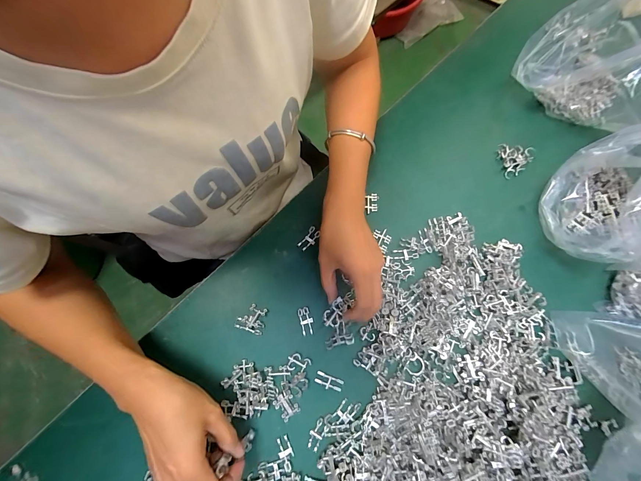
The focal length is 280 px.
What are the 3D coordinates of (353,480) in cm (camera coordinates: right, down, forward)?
(3.4, 25.0, 29.0)

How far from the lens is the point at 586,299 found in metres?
0.36

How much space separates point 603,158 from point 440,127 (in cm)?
20.1

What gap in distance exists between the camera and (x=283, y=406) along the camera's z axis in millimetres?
316

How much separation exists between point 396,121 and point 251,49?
29.4cm

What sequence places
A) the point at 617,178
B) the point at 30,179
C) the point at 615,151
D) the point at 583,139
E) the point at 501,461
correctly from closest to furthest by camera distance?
the point at 30,179 < the point at 501,461 < the point at 615,151 < the point at 617,178 < the point at 583,139

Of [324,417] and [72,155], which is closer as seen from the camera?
[72,155]

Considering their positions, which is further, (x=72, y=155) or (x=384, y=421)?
(x=384, y=421)

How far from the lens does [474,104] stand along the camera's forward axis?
439 millimetres

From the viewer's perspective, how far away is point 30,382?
1.00m

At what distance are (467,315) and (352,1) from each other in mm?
361

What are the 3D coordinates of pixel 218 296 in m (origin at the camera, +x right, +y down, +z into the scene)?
(-0.130, 0.071, 0.353)

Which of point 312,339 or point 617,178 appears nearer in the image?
point 312,339

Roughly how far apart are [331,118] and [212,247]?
0.23 meters

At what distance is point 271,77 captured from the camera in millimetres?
215

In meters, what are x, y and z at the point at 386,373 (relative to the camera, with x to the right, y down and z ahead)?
(0.078, 0.158, 0.331)

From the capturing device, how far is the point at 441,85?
44.3 cm

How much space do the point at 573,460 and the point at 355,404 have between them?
22.9cm

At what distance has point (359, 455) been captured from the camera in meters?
0.30

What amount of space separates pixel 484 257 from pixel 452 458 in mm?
231

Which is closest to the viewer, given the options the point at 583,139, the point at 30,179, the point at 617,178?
the point at 30,179

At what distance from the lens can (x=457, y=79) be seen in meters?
0.45

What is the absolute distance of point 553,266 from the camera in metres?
0.37
